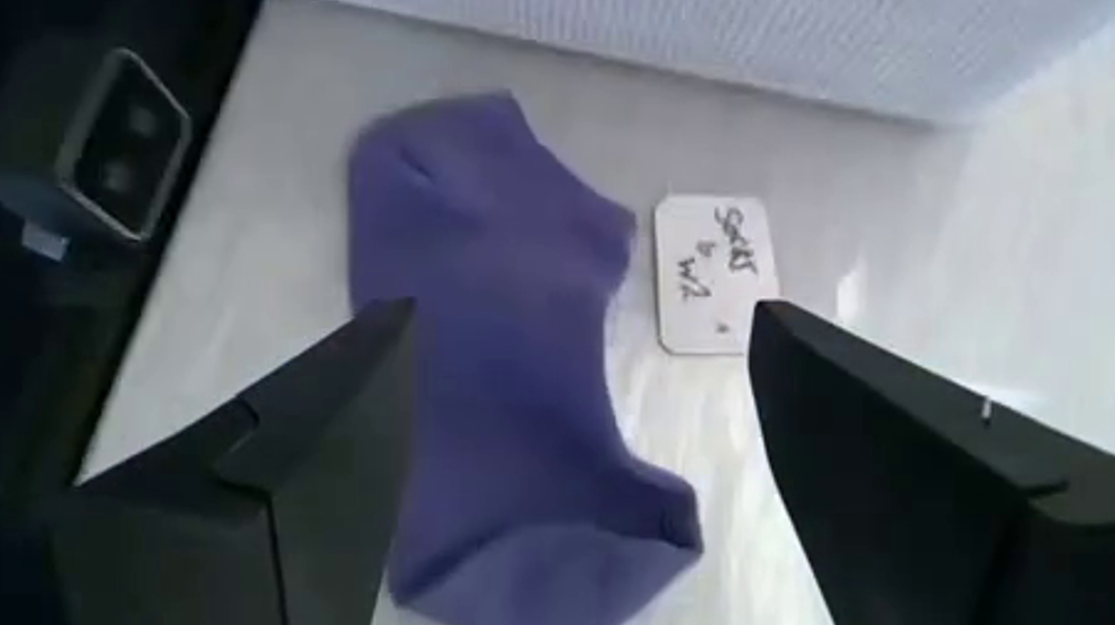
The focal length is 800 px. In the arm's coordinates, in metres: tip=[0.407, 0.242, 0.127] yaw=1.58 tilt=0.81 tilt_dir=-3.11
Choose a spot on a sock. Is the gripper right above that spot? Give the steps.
Sock: pixel (505, 381)
Going straight down, the gripper lands at: (567, 459)
Gap right in the picture ≈ -0.017 m
Gap up in the picture ≈ 0.021 m
Picture right, in the arm's axes = (cos(yaw), sin(yaw)) = (cos(1.58), sin(1.58)) = (-0.009, 1.000)
Picture up, in the arm's axes = (-sin(yaw), cos(yaw)) = (-1.000, -0.009)
Move = gap right · picture right + gap up · picture up = -0.017 · (-0.009, 1.000) + 0.021 · (-1.000, -0.009) = (-0.021, -0.017) m
Target = tip + move = (0.407, 0.242) + (-0.021, -0.017) = (0.386, 0.225) m
Length of the move = √((-0.021)² + (-0.017)²) = 0.027 m
Lined up (within 0.02 m)? 0.027 ≥ 0.02, so no
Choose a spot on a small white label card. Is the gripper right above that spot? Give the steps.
Small white label card: pixel (713, 272)
Going straight down, the gripper lands at: (567, 459)
Gap right in the picture ≈ 0.047 m
Gap up in the picture ≈ 0.058 m
Picture right, in the arm's axes = (cos(yaw), sin(yaw)) = (cos(1.58), sin(1.58)) = (-0.009, 1.000)
Picture up, in the arm's axes = (-sin(yaw), cos(yaw)) = (-1.000, -0.009)
Move = gap right · picture right + gap up · picture up = 0.047 · (-0.009, 1.000) + 0.058 · (-1.000, -0.009) = (-0.058, 0.046) m
Target = tip + move = (0.407, 0.242) + (-0.058, 0.046) = (0.349, 0.288) m
Length of the move = √((-0.058)² + 0.046²) = 0.074 m
Lined up (within 0.02 m)? 0.074 ≥ 0.02, so no
